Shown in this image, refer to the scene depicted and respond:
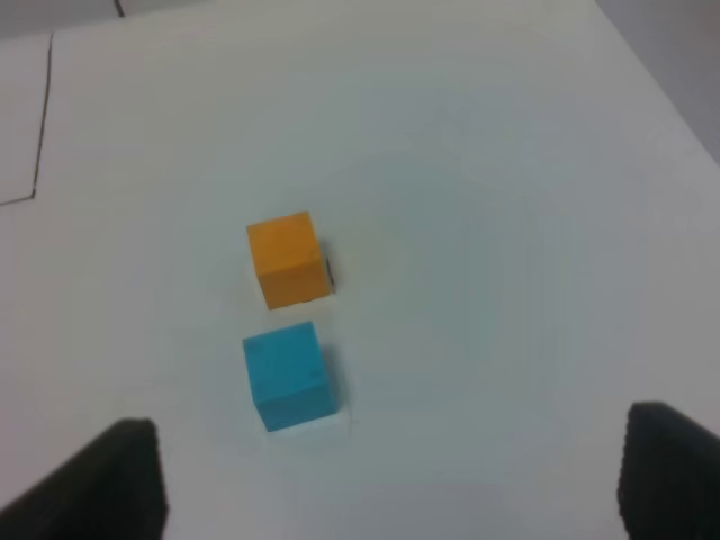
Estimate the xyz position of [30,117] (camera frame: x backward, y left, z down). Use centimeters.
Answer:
(-57.0, 27.2, -13.1)

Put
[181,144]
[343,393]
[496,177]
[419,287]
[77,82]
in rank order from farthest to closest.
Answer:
[77,82] > [181,144] > [496,177] > [419,287] > [343,393]

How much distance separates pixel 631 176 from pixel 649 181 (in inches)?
0.48

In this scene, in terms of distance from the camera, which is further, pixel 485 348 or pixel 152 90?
pixel 152 90

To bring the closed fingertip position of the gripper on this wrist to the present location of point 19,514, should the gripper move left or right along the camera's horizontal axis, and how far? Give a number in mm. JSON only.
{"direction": "left", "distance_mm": 47}

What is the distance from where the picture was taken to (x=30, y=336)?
0.44m

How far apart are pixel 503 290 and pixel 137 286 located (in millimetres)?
239

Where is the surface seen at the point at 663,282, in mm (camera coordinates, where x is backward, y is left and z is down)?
(-418, -186, 5)

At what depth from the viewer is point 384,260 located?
0.45 metres

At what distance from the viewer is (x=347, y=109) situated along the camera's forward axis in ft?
1.79

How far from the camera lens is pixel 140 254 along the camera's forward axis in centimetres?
47.0

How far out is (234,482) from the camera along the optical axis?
1.200 ft

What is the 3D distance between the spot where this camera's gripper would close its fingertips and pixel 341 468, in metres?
0.26

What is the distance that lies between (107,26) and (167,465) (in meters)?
0.45

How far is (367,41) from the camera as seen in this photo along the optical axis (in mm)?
599

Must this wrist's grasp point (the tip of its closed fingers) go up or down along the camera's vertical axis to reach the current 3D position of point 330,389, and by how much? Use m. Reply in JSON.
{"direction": "down", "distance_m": 0.031}

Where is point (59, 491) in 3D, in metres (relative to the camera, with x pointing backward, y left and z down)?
(-0.091, 0.040, 0.029)

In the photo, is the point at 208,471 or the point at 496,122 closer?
the point at 208,471

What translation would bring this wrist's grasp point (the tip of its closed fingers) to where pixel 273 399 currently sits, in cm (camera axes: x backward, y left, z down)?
(-23.3, 4.8, 3.5)

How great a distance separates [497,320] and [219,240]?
197mm

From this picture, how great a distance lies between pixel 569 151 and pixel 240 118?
25.7cm

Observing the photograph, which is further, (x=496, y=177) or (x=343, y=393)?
(x=496, y=177)

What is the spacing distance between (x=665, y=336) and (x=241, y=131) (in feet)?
1.12

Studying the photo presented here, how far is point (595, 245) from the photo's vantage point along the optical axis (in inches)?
17.32

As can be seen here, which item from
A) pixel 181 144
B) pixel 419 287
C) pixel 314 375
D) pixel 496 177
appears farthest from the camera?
pixel 181 144

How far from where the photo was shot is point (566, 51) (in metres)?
0.56

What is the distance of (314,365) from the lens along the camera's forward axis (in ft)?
1.19
